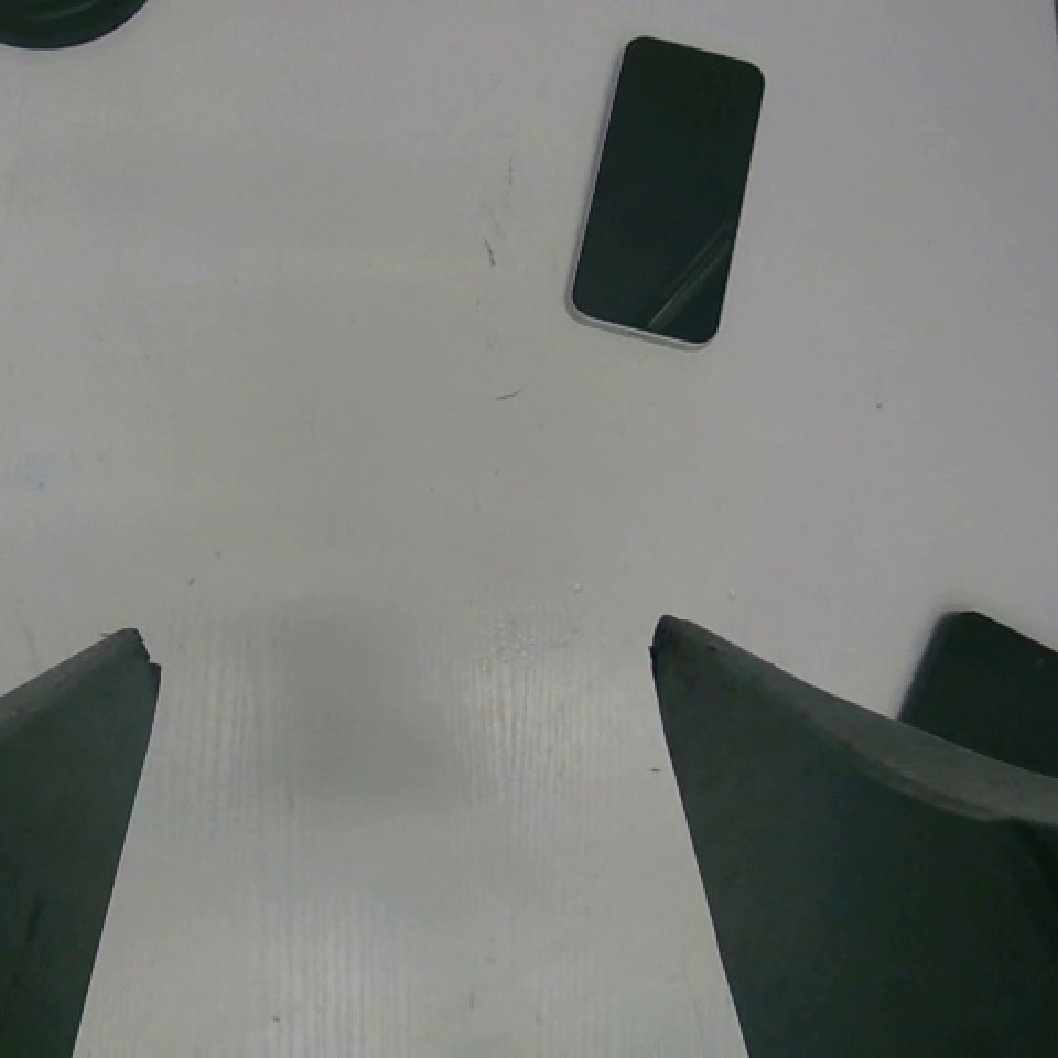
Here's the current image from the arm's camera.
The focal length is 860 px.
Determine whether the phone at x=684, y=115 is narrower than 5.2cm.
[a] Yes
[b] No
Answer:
b
